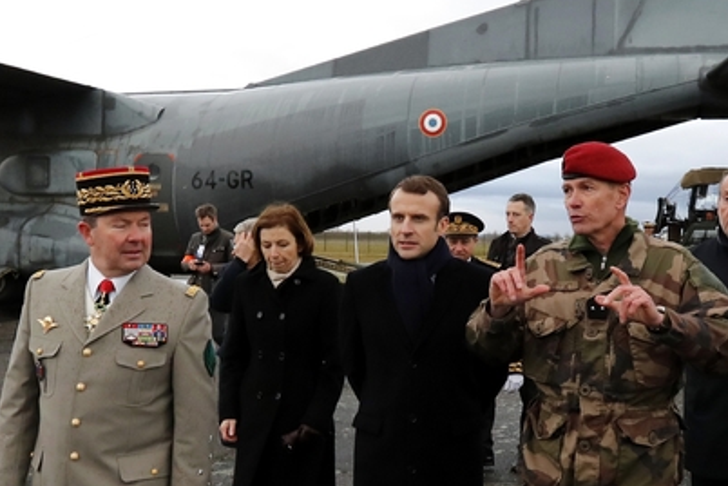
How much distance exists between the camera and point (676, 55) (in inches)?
421

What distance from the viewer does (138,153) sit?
13289 millimetres

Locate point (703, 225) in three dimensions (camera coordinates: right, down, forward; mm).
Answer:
(6448, -323, 15931)

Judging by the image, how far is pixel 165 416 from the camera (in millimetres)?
2777

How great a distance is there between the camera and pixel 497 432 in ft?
21.2

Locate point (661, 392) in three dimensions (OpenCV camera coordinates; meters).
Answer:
(0.92, 0.46, 2.63)

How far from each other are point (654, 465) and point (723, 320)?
481 millimetres

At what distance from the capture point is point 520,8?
1173cm

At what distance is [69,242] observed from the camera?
12937 millimetres

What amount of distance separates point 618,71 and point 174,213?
22.1ft

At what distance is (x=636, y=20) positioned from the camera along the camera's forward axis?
1116 cm

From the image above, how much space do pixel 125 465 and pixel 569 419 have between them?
136cm

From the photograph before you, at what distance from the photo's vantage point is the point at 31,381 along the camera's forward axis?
286 centimetres

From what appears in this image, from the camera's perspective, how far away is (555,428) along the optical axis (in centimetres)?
267

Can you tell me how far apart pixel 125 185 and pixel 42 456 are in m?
0.86

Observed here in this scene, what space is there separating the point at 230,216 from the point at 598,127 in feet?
17.9

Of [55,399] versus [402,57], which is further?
[402,57]

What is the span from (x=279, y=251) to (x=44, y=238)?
402 inches

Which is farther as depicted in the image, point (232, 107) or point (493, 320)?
point (232, 107)

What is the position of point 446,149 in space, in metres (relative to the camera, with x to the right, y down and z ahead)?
(1.11, -1.25, 11.44)

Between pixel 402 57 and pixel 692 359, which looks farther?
pixel 402 57
